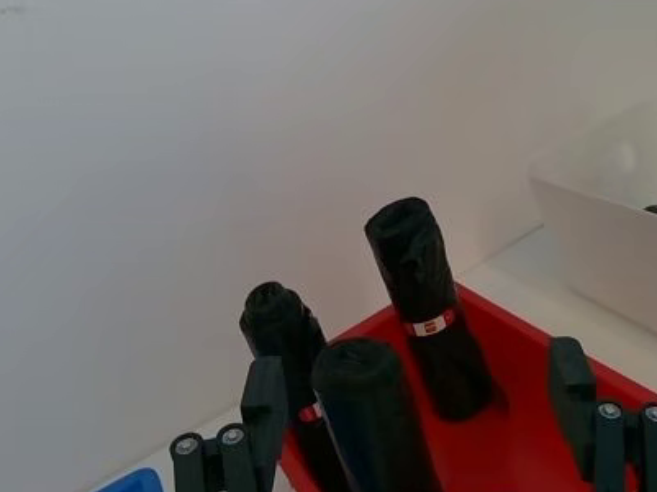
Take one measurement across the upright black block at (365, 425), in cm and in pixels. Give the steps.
Physical size ≈ 3.8 cm
Opposite edges: (332, 436), (415, 411)
Apparent size = √((415 − 332)² + (436 − 411)²) = 87 px
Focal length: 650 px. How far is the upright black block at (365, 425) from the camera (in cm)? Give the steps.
Depth = focal length × physical size / apparent size = 650 × 3.8 / 87 = 28.4 cm
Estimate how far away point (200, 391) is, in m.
0.53
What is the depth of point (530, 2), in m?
0.62
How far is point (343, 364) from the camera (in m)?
0.28
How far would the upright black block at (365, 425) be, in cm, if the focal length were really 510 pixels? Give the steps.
Depth = focal length × physical size / apparent size = 510 × 3.8 / 87 = 22.3 cm
